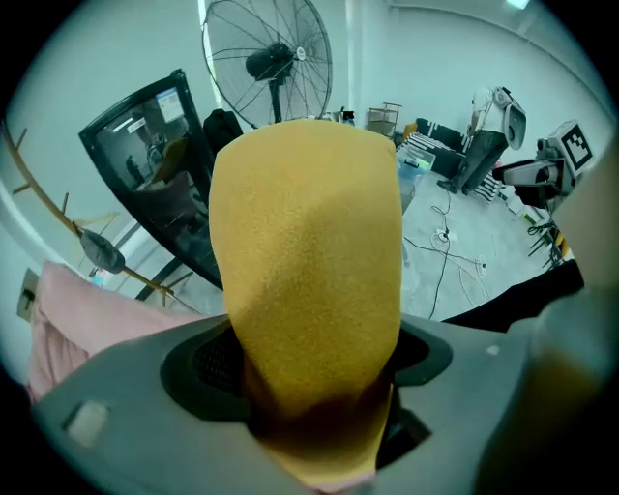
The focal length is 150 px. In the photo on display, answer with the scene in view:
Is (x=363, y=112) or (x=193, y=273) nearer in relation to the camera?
(x=193, y=273)

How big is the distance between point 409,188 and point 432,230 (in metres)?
0.412

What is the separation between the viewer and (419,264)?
34.09 inches

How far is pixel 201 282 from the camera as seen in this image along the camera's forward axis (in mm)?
874

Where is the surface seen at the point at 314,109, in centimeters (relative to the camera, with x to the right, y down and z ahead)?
(3.3, -148.6, 128.5)

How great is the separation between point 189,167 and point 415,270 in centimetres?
130.2

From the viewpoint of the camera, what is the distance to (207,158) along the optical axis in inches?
16.92

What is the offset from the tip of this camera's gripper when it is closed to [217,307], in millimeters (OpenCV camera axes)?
(-603, 358, 665)

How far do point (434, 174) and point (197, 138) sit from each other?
2529 millimetres

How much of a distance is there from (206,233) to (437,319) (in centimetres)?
132.6

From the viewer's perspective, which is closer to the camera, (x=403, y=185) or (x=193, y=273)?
(x=193, y=273)

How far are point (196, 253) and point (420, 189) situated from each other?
2029mm

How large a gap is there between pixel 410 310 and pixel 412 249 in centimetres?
44.5

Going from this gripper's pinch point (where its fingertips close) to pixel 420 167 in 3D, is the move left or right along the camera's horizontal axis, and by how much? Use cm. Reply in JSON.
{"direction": "right", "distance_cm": 117.1}

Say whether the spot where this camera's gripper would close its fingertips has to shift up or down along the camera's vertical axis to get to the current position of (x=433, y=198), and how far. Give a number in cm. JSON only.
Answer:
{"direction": "up", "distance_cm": 53.0}

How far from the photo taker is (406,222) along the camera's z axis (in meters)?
1.085

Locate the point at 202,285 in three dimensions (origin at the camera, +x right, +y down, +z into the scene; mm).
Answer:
(-769, 304, 863)

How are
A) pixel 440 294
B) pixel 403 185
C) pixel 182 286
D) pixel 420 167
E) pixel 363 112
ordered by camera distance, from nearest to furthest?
pixel 440 294 < pixel 182 286 < pixel 403 185 < pixel 420 167 < pixel 363 112

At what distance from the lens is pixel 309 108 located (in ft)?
4.082

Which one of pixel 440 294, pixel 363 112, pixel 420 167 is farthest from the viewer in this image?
pixel 363 112

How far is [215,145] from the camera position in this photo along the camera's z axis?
2.650 feet

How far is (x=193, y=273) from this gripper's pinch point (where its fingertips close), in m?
1.230

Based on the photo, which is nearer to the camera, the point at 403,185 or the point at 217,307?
the point at 217,307

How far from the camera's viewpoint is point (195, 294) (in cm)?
82.4

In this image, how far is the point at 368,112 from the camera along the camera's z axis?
164.5 centimetres

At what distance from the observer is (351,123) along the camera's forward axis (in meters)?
1.621

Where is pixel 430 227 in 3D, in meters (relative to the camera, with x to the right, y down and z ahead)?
(1.017, -0.129, 1.038)
